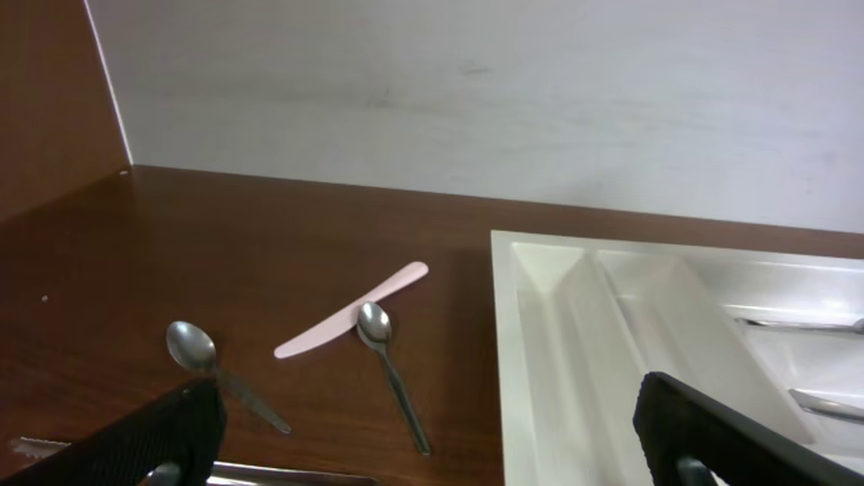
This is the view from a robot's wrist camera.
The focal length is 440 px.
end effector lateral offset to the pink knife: 8.1 cm left.
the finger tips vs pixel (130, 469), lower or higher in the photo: Higher.
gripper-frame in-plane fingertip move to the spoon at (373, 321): 4.8 cm left, then 13.7 cm down.
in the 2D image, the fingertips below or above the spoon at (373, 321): Below.
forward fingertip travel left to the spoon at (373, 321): 21.6 cm.
